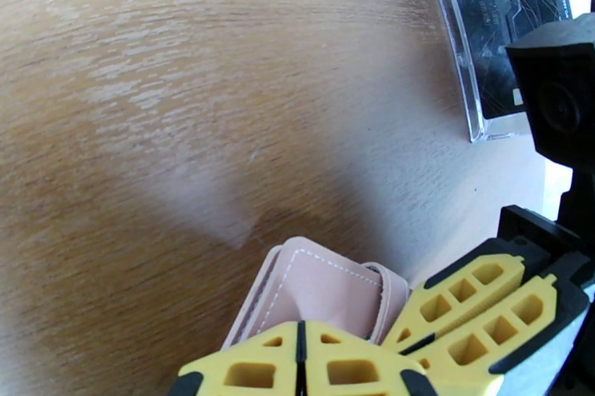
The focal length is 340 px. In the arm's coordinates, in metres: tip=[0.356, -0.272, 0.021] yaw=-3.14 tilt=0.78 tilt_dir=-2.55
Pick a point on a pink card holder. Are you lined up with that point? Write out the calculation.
Pink card holder: at (317, 290)
Where the gripper would land if it went straight down: (309, 324)
Gap right in the picture ~ 0.004 m
Gap up in the picture ~ 0.010 m
Picture right, in the arm's axes = (cos(yaw), sin(yaw)) = (cos(-3.14), sin(-3.14)) = (-1.000, -0.002)
Picture up, in the arm's axes = (-sin(yaw), cos(yaw)) = (0.002, -1.000)
Move = gap right * picture right + gap up * picture up = 0.004 * (-1.000, -0.002) + 0.010 * (0.002, -1.000) = (-0.004, -0.010) m
Goal = tip + move = (0.356, -0.272) + (-0.004, -0.010) = (0.352, -0.282) m
Length of the move = sqrt((-0.004)**2 + (-0.010)**2) = 0.011 m
Lined up (within 0.02 m)? 0.011 < 0.02, so yes
